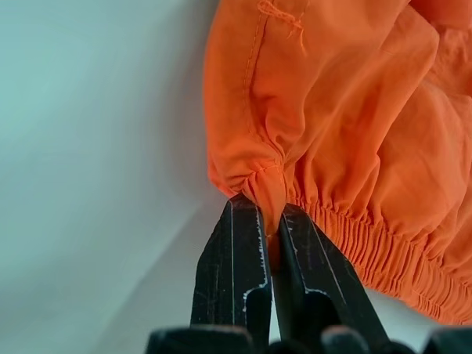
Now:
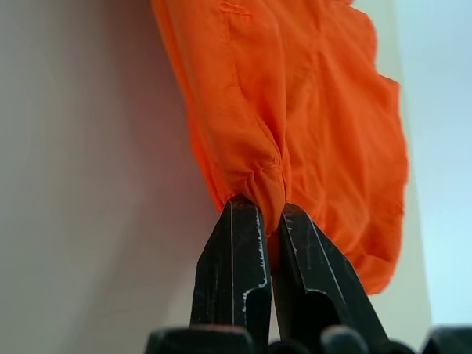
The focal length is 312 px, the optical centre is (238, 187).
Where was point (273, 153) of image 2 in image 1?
moved
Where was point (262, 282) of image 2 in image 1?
on the gripper
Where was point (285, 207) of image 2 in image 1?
on the gripper
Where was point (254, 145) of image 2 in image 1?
moved
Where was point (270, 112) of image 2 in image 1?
moved
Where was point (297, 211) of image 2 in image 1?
on the gripper
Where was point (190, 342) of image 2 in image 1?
on the gripper
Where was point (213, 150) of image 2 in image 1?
moved
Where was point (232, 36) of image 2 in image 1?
moved
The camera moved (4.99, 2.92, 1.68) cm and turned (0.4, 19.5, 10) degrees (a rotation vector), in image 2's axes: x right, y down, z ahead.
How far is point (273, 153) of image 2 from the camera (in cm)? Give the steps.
In image 1: it moved, so can't triangulate
Depth by eye ≈ 8.6 cm
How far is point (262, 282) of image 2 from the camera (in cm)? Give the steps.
In image 1: it moves with the camera, so can't triangulate
Depth by eye ≈ 5.8 cm
